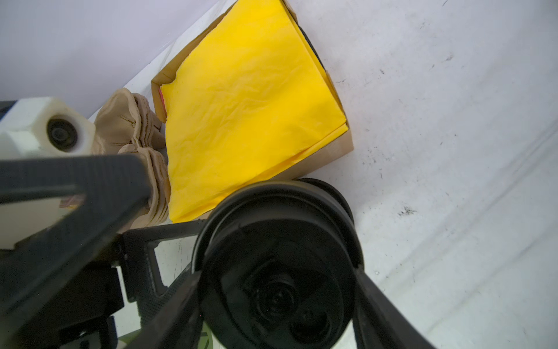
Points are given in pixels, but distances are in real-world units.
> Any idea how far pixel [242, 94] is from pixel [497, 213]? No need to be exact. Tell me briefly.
Around 25cm.
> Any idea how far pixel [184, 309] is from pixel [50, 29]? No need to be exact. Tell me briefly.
Around 52cm.
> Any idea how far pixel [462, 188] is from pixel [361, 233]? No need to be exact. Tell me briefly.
Around 9cm.
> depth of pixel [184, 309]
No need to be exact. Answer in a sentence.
Pixel [184, 309] sits about 7cm away.
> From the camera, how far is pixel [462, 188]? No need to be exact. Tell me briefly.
About 16cm from the camera.
